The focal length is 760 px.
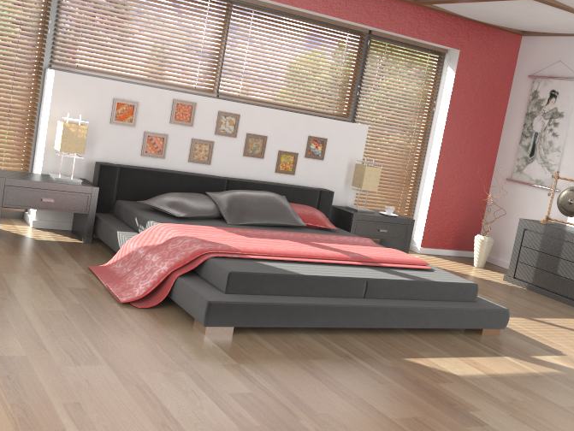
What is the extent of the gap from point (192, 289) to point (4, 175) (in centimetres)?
202

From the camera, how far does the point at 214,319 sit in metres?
3.91

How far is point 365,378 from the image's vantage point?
370 centimetres

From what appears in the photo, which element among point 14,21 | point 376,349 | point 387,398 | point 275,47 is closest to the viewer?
point 387,398

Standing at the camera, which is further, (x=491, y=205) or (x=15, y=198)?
(x=491, y=205)

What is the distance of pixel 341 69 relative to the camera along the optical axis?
23.5 feet

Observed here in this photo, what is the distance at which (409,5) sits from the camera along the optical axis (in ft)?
23.5

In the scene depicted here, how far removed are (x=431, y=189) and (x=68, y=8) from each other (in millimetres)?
3932

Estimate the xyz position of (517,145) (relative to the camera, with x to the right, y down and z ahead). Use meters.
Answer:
(2.40, -0.73, 7.88)

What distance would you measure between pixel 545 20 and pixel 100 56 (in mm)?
3697

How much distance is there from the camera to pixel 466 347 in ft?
15.0

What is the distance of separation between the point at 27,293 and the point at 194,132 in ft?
8.28

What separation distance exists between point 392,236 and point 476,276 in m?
0.90

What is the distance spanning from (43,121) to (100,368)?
3.13 metres

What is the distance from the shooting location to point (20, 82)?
5819mm

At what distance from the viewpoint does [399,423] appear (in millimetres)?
3201

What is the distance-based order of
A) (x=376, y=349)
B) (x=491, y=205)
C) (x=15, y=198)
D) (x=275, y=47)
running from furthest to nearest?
(x=491, y=205)
(x=275, y=47)
(x=15, y=198)
(x=376, y=349)

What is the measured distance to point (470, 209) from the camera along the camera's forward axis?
8.09 meters

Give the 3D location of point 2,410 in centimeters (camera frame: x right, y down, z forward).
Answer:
(-101, 69, 269)

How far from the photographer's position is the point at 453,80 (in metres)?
7.62

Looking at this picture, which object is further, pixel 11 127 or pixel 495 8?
pixel 495 8

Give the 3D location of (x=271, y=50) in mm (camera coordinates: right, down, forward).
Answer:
(-137, -1477, 6765)

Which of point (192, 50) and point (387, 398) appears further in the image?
point (192, 50)
